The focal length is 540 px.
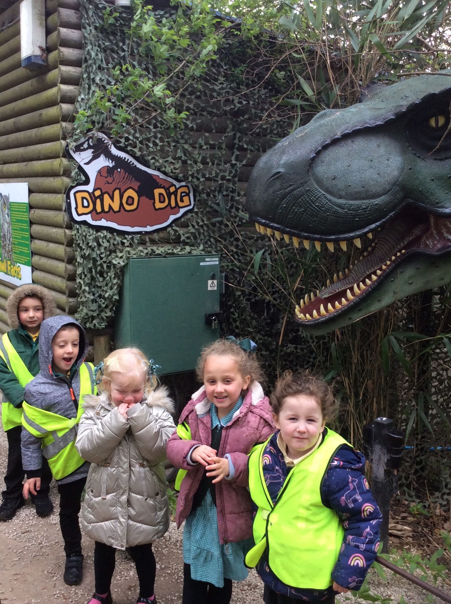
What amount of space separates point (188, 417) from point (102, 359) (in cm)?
186

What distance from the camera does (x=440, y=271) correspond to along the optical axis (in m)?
2.66

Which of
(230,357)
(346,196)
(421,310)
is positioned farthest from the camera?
(421,310)

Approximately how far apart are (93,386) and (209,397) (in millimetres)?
1171

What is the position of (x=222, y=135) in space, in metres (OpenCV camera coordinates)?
(-0.02, -1.32, 4.29)

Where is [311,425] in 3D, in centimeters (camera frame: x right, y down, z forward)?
(28, 41, 176)

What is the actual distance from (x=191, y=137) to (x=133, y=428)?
2.57 metres

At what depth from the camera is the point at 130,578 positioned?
290 centimetres

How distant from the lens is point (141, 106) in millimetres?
3763

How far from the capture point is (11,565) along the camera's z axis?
10.1 feet

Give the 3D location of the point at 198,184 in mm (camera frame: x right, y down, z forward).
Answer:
(-205, -900, 4129)

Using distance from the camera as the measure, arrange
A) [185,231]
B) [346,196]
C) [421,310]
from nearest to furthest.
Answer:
[346,196] → [421,310] → [185,231]

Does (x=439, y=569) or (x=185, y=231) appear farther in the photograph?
(x=185, y=231)

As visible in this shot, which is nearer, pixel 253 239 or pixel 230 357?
pixel 230 357

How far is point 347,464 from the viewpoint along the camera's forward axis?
1.71 meters

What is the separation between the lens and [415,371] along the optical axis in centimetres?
346

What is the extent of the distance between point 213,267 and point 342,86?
159cm

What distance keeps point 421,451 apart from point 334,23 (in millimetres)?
2960

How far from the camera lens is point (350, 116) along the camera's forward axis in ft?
8.81

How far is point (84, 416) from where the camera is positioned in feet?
7.84

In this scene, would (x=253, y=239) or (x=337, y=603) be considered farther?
(x=253, y=239)

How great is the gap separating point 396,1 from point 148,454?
10.8 feet

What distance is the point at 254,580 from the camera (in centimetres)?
292
